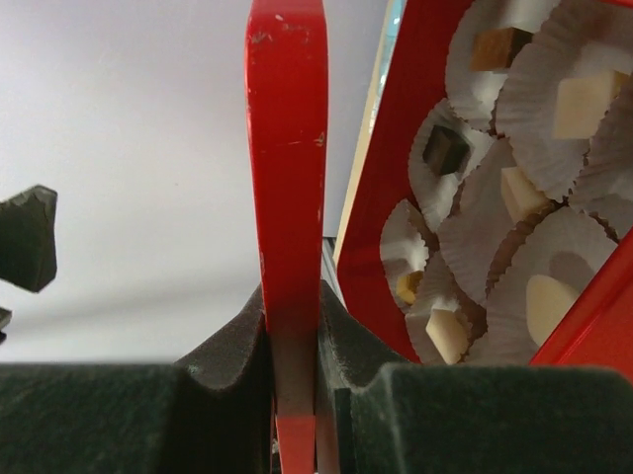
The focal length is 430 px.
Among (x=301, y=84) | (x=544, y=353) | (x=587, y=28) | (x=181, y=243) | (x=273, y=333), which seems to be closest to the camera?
(x=301, y=84)

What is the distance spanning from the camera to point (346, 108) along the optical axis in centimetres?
53.9

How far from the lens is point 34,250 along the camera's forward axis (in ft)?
0.840

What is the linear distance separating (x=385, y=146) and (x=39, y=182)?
45.2cm

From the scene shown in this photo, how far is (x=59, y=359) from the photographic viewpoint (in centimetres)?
70.5

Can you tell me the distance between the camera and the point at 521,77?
0.226m

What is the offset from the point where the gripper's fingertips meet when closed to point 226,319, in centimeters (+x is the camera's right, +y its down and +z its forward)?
(-14.7, 12.3, 57.6)

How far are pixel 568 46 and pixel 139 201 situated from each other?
0.511 meters

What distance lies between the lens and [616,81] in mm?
174

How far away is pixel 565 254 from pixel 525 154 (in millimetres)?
55

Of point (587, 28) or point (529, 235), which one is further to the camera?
point (529, 235)

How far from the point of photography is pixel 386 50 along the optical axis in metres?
0.426

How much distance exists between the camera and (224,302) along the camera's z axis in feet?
2.300

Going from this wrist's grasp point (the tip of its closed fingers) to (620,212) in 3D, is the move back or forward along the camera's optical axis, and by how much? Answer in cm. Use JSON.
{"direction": "forward", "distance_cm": 2.5}

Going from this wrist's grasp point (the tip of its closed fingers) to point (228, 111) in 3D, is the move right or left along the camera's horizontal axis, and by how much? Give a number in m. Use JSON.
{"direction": "left", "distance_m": 0.100}

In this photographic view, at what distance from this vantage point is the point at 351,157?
573 millimetres

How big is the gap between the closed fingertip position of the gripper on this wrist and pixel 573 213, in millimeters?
135

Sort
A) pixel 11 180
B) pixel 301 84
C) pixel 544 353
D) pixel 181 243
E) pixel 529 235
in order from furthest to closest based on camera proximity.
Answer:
pixel 181 243, pixel 11 180, pixel 529 235, pixel 544 353, pixel 301 84

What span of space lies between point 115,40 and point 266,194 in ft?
1.585

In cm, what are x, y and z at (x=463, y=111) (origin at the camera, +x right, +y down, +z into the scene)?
(9.2, -7.9, 27.4)

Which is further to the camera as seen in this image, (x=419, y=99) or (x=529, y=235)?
(x=419, y=99)

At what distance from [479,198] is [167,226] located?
45.8 centimetres

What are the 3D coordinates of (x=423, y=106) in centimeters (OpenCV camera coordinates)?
(7.3, -9.0, 30.0)

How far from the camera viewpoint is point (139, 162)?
0.537m

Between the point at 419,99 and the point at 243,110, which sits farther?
the point at 243,110

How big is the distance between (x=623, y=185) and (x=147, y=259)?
585 millimetres

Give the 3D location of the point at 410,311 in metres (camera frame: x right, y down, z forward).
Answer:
(0.072, 0.057, 0.331)
